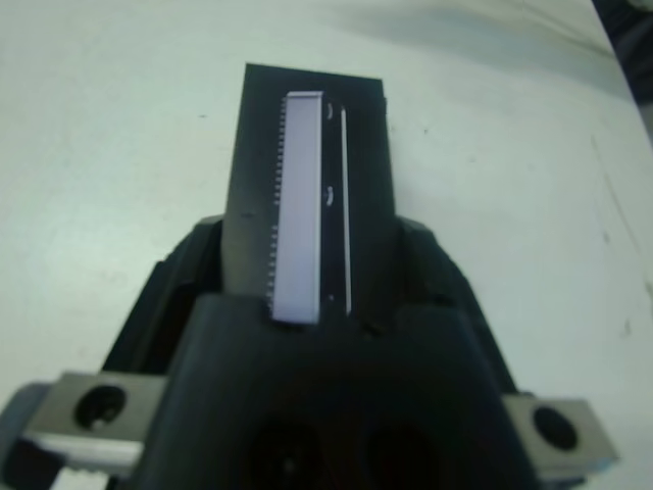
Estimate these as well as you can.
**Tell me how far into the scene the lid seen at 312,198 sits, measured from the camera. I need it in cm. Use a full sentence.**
The photo places the lid seen at 312,198 at a depth of 10.0 cm.

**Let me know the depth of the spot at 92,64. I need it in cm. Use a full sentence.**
From where the picture was taken, the spot at 92,64 is about 16.0 cm away.

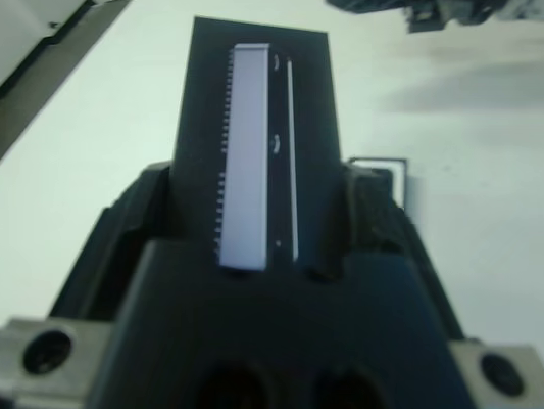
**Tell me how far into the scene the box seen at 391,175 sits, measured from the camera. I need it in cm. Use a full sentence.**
The photo places the box seen at 391,175 at a depth of 25.4 cm.

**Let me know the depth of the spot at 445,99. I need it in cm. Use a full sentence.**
From where the picture was taken, the spot at 445,99 is about 30.1 cm away.

